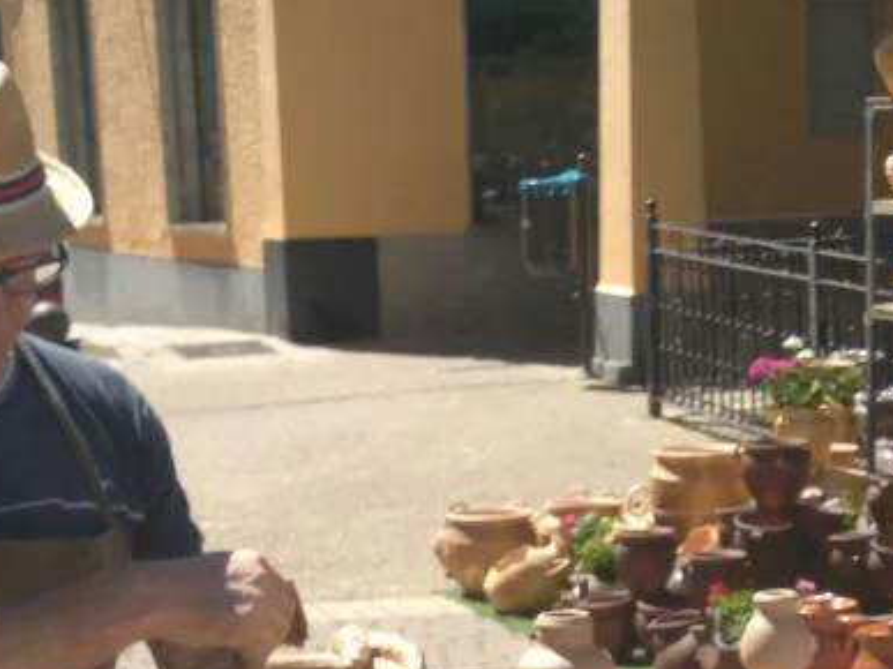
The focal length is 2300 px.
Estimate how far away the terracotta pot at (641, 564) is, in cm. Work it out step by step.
Edges: (646, 527), (646, 602)
Real span ≈ 27.8 cm
Apparent span = 602 - 527 = 75 px
Distance from the camera = focal length × real span / apparent span = 2300 × 27.8 / 75 = 852.5 cm
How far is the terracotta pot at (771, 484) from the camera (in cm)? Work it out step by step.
Edges: (775, 438), (776, 521)
Real span ≈ 31.1 cm
Apparent span = √((776 - 775)² + (521 - 438)²) = 83 px
Distance from the camera = focal length × real span / apparent span = 2300 × 31.1 / 83 = 861.8 cm
